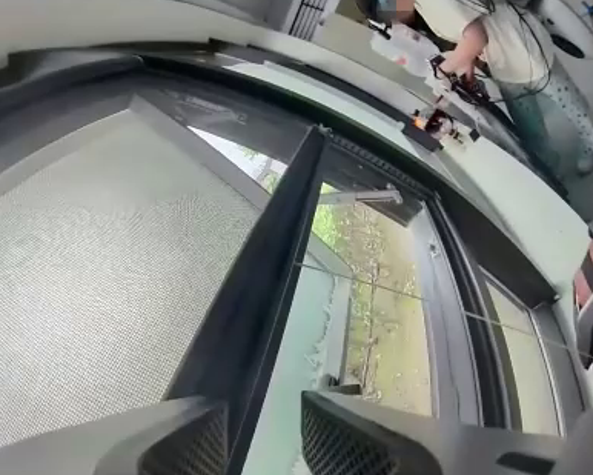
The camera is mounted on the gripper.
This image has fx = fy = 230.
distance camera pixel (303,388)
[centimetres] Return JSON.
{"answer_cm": 39.0}
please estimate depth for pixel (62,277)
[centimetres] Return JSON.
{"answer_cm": 22.9}
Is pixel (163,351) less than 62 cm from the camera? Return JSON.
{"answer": true}
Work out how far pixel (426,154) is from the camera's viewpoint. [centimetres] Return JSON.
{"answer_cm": 169.8}
